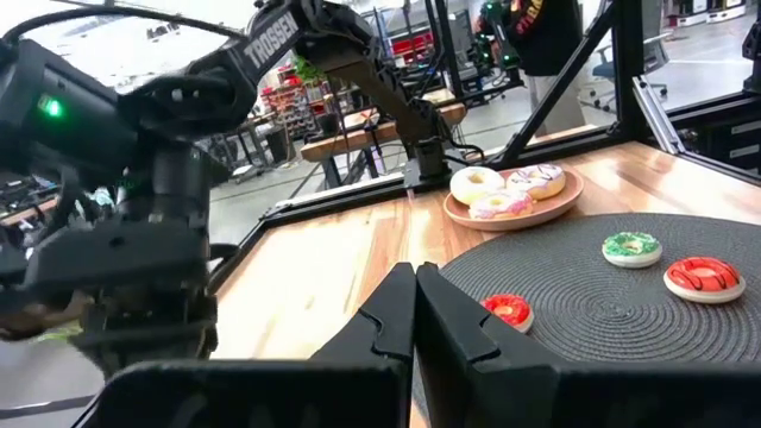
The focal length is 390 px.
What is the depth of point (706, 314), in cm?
29.5
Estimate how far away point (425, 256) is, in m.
0.519
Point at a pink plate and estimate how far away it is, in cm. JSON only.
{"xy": [551, 207], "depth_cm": 50.6}
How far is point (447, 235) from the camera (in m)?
0.556
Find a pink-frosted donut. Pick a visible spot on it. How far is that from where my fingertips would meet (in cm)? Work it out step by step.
Where the fingertips would meet: at (419, 285), depth ≈ 11.0 cm
Pink-frosted donut: at (503, 203), depth ≈ 52.1 cm
Forward = object depth - fingertip depth = 52.1 - 11.0 = 41.1 cm
Right of the fingertips ≈ 15.2 cm
Down from the fingertips ≈ -3.9 cm
Straight-line distance = sqrt(forward^2 + right^2 + down^2) = sqrt(41.1^2 + 15.2^2 + (-3.9)^2) = 44.0 cm
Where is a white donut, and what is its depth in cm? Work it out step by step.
Position in the image: (477, 180)
Opposite edges: (452, 193), (495, 172)
Size in the image = sqrt((495 - 452)^2 + (193 - 172)^2) = 48 px
True size ≈ 8.0 cm
Distance = focal length * true size / size in the image = 390 * 8.0 / 48 = 65.0 cm
